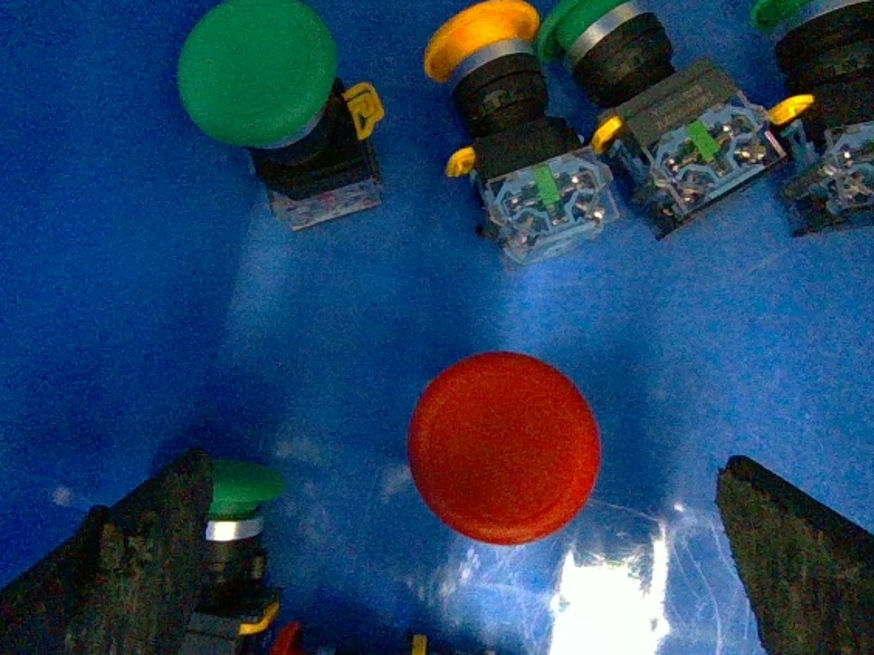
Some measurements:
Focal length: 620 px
**Left or right of the gripper: the red button located at x=502, y=437?**
right

**Say whether the arm needs to shift left or right to align with the green button located at x=258, y=61.**
left

**After a 0.04 m push forward along its pointing axis, is the end effector still shy of the green button located at x=258, y=61? (yes/no)**
yes

**Along the approach direction, how far is the red button located at x=502, y=437 past the fingertips, in meters?**
~0.018 m

